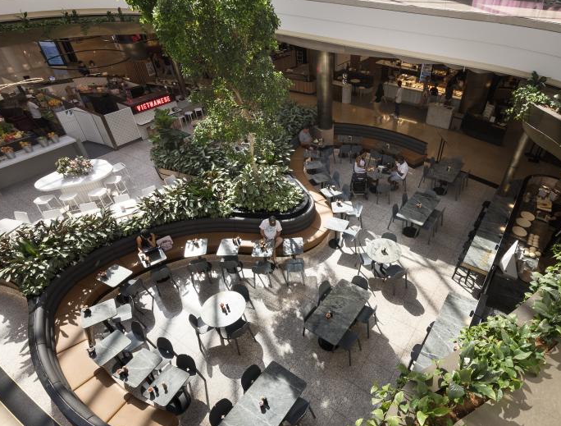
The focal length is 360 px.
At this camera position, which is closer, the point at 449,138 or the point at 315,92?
the point at 449,138

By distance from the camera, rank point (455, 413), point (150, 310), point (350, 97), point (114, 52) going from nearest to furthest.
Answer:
point (455, 413)
point (150, 310)
point (350, 97)
point (114, 52)

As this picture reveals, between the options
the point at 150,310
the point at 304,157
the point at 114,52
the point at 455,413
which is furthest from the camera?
the point at 114,52

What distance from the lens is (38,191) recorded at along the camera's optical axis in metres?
13.6

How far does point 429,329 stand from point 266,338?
3.35 m

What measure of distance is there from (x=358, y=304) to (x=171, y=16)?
6247mm

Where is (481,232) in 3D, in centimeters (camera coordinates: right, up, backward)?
(516, -51, -832)

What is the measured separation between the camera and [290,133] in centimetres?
1385

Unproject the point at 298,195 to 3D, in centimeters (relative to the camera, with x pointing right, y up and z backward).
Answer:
(65, 46, -1014)

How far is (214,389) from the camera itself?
6.82 meters

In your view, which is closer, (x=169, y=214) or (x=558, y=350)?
(x=558, y=350)

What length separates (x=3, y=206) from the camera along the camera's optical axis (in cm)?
1286

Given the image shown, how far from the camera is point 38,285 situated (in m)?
8.40

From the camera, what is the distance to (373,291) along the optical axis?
8266mm

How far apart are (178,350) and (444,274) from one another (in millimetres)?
6316

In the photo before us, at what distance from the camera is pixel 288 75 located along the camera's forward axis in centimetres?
1853

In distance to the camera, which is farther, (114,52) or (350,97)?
(114,52)

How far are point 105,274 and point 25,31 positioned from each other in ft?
33.3

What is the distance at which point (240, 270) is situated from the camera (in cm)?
889

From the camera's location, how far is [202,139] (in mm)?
10385

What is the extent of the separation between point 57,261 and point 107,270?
97 centimetres

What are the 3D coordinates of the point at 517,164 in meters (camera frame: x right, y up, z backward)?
(7.48, 1.52, -10.11)

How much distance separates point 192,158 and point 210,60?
4.97m
